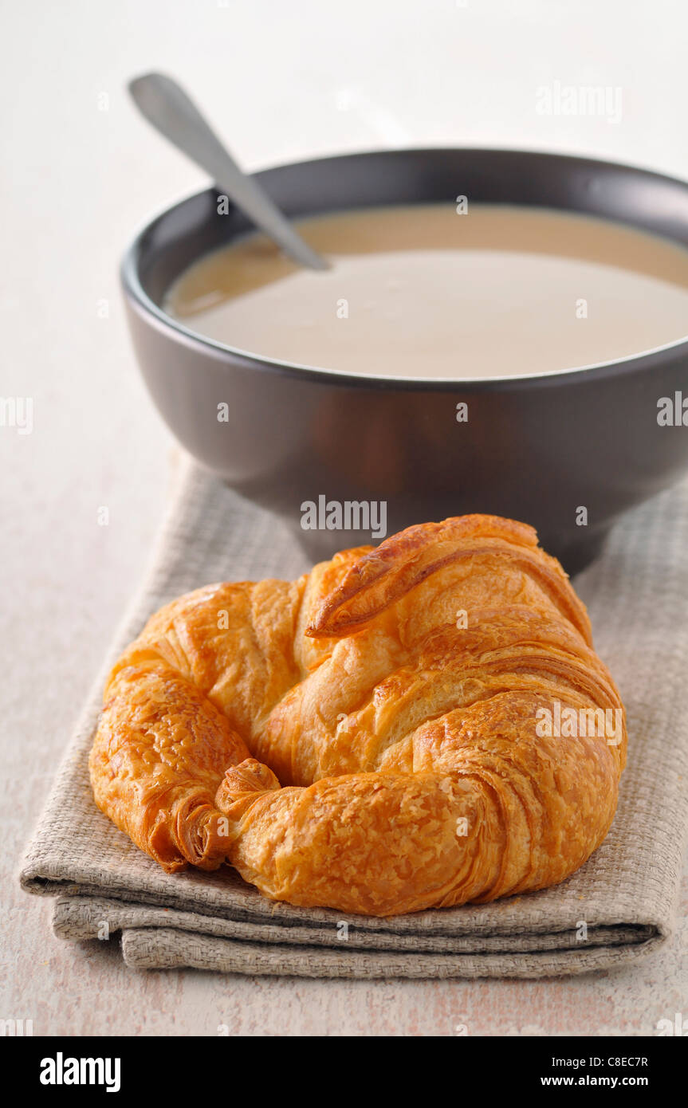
what depth is the croissant near (374, 728) at
[centimeters] Answer: About 44.6 cm
In terms of depth, which comes first from the camera: pixel (390, 426) or the metal spoon near (215, 159)? Answer: Pixel (390, 426)
Along the viewing direction, how far away is pixel (629, 654), in centimeters? Answer: About 53.6 cm
what depth is pixel (311, 924) at
[centimeters] Answer: About 43.4 cm
Estimate the distance between the camera and pixel (450, 766). [centimeters] Answer: About 43.0 cm
How far is the metal spoon near (215, 159) from the croissant near (374, 728), in centimeters? Answer: About 22.0 cm
So how far is pixel (629, 654) from pixel (450, 766), in centimeters? Answer: About 12.1 cm
